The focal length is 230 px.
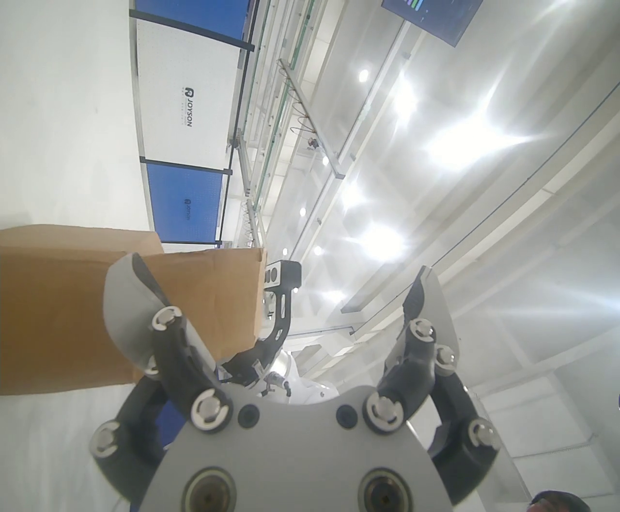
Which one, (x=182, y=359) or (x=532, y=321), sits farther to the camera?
(x=532, y=321)

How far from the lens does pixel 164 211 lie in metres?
3.317

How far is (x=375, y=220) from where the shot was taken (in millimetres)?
5365

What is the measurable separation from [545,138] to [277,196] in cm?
536.8

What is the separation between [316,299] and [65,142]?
6.835 meters

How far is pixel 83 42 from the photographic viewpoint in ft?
0.638

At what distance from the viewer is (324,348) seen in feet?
20.571

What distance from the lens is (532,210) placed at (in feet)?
11.126

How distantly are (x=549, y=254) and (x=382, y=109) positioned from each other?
11.482 ft

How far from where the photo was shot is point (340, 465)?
0.165ft

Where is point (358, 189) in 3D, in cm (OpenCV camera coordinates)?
(129.8, -150.9, 525.6)

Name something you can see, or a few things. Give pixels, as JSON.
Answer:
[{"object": "carton", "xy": [58, 310]}]

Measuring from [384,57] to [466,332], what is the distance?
201.44 inches

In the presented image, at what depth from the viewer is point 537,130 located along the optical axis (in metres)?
2.843

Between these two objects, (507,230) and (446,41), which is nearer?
(446,41)

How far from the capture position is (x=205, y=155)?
2838 millimetres

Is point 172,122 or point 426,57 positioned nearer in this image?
point 172,122

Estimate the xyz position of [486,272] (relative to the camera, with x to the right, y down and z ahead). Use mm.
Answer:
(3334, 303, 4058)
